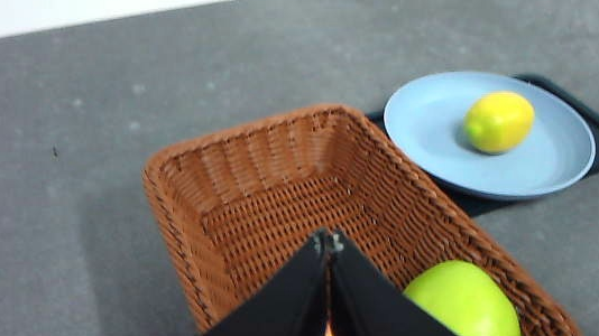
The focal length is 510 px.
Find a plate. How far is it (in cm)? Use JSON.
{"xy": [425, 110], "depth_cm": 55.8}
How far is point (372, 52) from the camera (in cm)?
67.1
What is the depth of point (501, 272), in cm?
33.3
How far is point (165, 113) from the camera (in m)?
0.551
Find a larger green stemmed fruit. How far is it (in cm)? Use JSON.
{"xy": [455, 291], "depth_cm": 29.3}
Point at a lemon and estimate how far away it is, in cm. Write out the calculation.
Position in the image: (500, 120)
Edges: (474, 146), (523, 97)
Apparent size = sqrt((523 - 474)^2 + (146 - 97)^2) = 69 px
Actual size ≈ 6.7 cm
Depth = focal length * actual size / apparent size = 510 * 6.7 / 69 = 49.5 cm
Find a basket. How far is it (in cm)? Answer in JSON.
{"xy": [238, 196], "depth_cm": 44.3}
